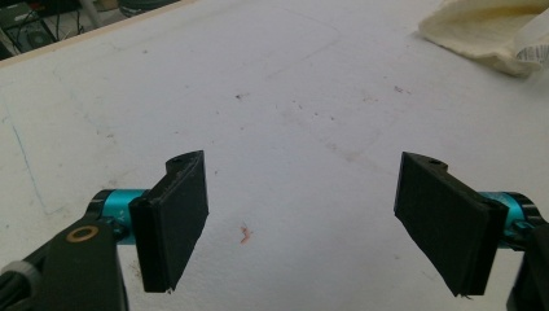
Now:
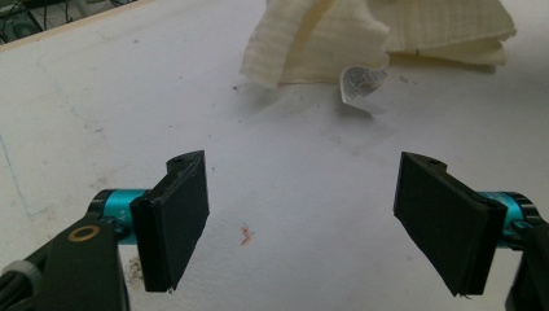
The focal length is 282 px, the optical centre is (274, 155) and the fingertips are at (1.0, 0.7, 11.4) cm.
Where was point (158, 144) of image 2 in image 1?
[165, 149]
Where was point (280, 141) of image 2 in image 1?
[279, 147]
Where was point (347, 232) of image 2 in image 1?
[340, 233]
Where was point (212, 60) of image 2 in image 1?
[217, 70]
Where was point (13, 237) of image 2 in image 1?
[32, 234]
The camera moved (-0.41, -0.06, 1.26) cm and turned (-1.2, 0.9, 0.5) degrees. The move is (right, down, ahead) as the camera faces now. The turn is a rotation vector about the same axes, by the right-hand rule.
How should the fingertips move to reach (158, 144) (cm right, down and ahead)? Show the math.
Match in image 1: (165, 149)
Lens distortion: small
Corrected for the turn = (165, 149) rotated by (1.2, -0.9, -0.5) degrees = (160, 144)
Disparity in x = 160 - 158 = 2 px, too small to triangulate
Estimated depth ~ 20.9 cm
Right of the camera = (x - centre x) * depth / focal length = (158 - 274) * 20.9 / 282 = -8.6 cm
Down from the camera = (y - centre y) * depth / focal length = (144 - 155) * 20.9 / 282 = -0.8 cm
From the fingertips = (right, down, depth) - fingertips = (-8.6, -0.8, 20.9) - (1.0, 0.7, 11.4) = (-9.6, -1.5, 9.5) cm
Between the fingers? no
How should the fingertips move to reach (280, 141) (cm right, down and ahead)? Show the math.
Match in image 1: (279, 147)
Lens distortion: small
Corrected for the turn = (279, 147) rotated by (1.2, -0.9, -0.5) degrees = (274, 141)
Disparity in x = 274 - 280 = -6 px, too small to triangulate
Estimated depth ~ 20.4 cm
Right of the camera = (x - centre x) * depth / focal length = (280 - 274) * 20.4 / 282 = 0.4 cm
Down from the camera = (y - centre y) * depth / focal length = (141 - 155) * 20.4 / 282 = -1.0 cm
From the fingertips = (right, down, depth) - fingertips = (0.4, -1.0, 20.4) - (1.0, 0.7, 11.4) = (-0.6, -1.7, 9.0) cm
Between the fingers? no
